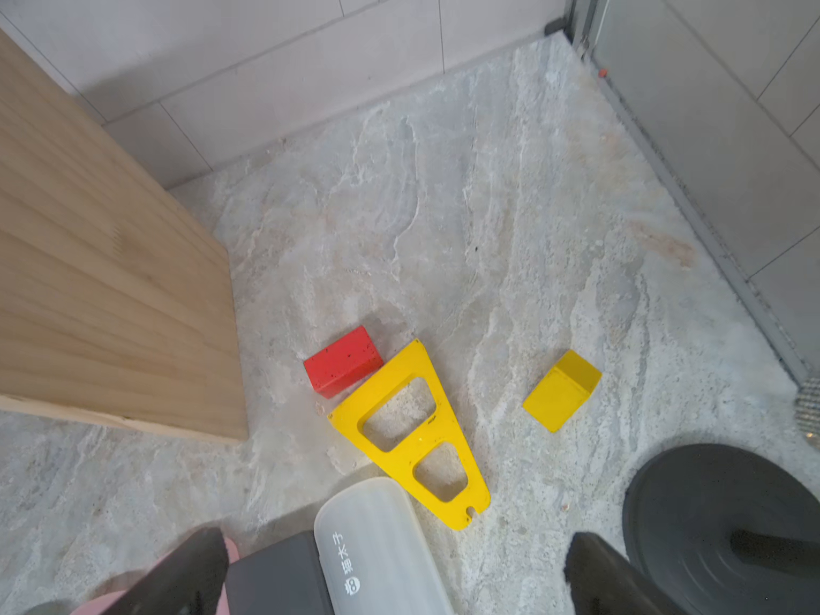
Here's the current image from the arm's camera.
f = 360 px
A ruler laid along the small yellow block @ (568, 382) would read about 57 mm.
The real-world width of the red block @ (351, 358) is close to 35 mm.
Tip to tip, the red block @ (351, 358) measures about 58 mm.
